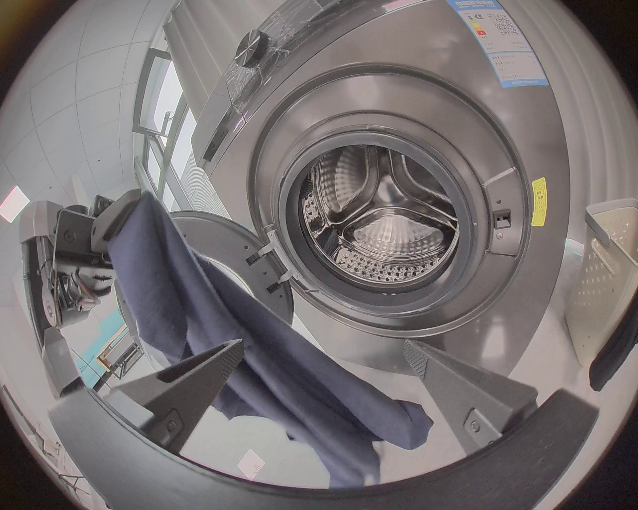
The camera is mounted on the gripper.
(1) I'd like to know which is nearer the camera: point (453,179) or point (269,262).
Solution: Point (453,179).
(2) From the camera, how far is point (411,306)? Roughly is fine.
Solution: 11 inches.
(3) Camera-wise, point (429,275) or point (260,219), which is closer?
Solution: Point (429,275).
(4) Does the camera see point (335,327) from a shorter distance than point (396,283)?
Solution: No.
